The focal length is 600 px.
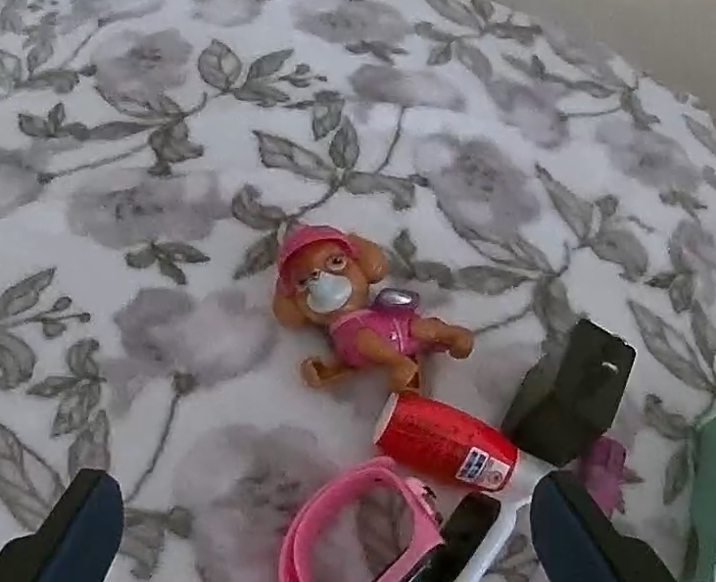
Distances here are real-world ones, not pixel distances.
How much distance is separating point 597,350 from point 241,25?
29.1cm

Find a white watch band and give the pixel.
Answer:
(483, 566)

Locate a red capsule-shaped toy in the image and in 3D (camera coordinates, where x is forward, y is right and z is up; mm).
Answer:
(449,439), at (209, 33, -53)

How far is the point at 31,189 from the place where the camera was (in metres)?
0.268

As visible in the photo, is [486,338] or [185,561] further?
[486,338]

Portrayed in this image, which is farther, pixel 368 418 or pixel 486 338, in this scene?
pixel 486 338

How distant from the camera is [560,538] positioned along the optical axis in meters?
0.097

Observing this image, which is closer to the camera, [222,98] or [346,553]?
[346,553]

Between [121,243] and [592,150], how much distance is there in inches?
10.46

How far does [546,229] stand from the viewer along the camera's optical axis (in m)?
0.294

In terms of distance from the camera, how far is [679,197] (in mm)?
327

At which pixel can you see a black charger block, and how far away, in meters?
(571, 395), 0.195 meters

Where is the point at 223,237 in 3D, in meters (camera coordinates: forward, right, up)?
(0.266, -0.060, 0.024)

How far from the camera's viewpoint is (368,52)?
0.353m

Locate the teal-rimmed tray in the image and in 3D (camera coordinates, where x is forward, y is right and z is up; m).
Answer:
[713,478], at (0.216, 0.153, -0.078)

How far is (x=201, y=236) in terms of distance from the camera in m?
0.265

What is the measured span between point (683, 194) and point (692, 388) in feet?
0.436

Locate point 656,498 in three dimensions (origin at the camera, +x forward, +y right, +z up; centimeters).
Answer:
(22.8, 13.1, -8.8)

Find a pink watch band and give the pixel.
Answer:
[356,557]

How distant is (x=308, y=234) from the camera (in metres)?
0.231

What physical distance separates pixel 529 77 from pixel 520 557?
28.8 cm

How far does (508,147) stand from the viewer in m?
0.322

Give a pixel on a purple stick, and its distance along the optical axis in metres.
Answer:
[605, 468], 0.223 metres
